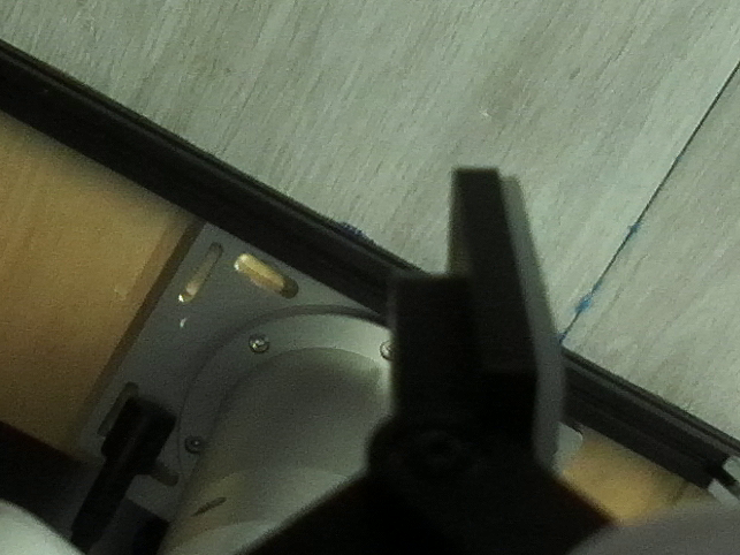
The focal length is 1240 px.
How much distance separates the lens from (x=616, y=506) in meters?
0.551

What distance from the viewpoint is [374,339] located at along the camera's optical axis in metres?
0.500

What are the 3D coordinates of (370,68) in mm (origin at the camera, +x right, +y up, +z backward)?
(0, 85, -499)

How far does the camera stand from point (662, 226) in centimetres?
51.0

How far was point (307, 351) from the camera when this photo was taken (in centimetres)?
48.0

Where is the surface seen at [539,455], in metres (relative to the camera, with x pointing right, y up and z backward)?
(0.016, -0.016, -0.115)

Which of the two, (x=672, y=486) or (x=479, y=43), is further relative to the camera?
(x=672, y=486)

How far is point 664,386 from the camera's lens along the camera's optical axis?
0.533m

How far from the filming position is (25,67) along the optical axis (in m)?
0.500

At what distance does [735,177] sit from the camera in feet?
1.646

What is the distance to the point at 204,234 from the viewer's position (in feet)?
1.712

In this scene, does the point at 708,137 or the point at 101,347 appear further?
the point at 101,347

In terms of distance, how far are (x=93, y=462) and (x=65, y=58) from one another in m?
0.183

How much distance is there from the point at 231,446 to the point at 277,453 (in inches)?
0.87

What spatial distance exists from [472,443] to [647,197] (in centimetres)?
41.6

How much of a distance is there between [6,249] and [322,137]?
0.147 meters

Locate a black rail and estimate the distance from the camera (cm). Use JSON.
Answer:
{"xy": [32, 91], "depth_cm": 50.1}
